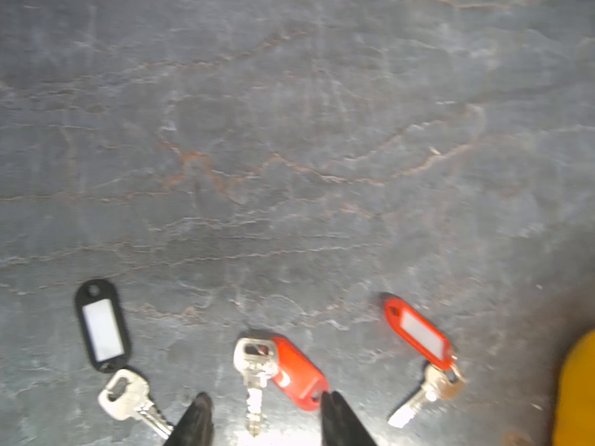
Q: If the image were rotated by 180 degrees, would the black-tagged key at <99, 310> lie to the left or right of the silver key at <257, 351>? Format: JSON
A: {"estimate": "right"}
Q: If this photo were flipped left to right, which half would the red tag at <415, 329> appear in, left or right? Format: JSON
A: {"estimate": "left"}
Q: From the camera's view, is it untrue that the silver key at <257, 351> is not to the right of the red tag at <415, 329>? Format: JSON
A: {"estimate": "no"}
